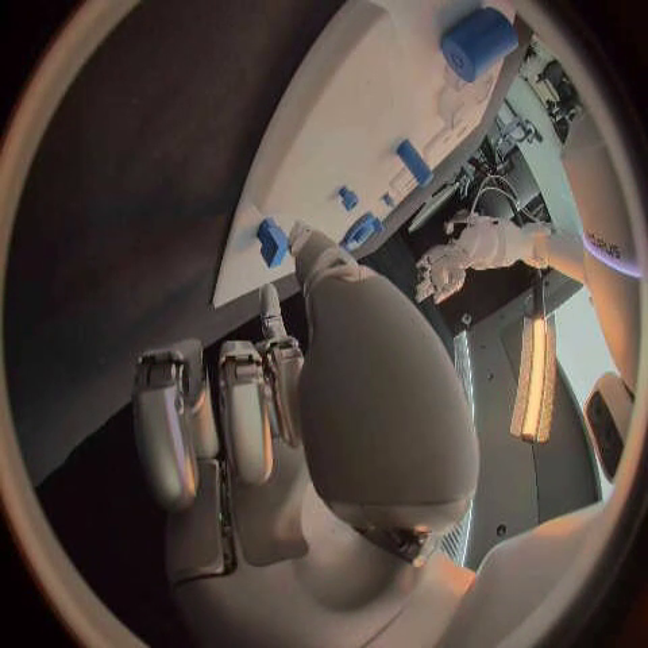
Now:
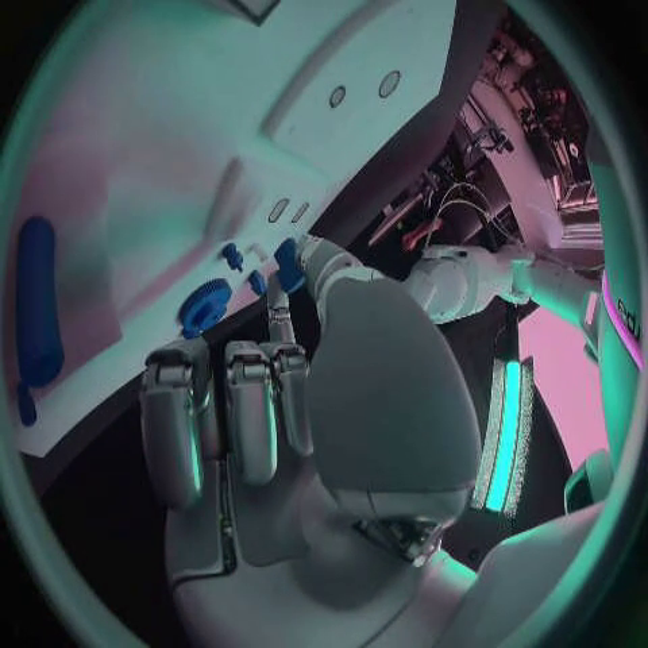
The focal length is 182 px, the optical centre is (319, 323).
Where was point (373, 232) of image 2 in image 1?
[413, 218]
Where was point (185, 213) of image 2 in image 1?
[397, 170]
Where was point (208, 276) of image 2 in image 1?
[372, 207]
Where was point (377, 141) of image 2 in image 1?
[448, 152]
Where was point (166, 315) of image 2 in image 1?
[349, 222]
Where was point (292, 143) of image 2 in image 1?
[428, 154]
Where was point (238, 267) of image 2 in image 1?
[390, 205]
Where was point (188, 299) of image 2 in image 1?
[359, 217]
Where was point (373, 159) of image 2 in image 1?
[442, 160]
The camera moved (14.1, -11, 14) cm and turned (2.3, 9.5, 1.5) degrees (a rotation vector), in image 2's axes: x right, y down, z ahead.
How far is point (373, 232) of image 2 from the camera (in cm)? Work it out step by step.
In image 1: (413, 218)
Lens distortion: too large to triangulate
Depth by eye: about 152.3 cm
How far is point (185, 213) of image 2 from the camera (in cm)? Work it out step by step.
In image 1: (397, 170)
Lens distortion: too large to triangulate
Depth by eye: about 7.9 cm
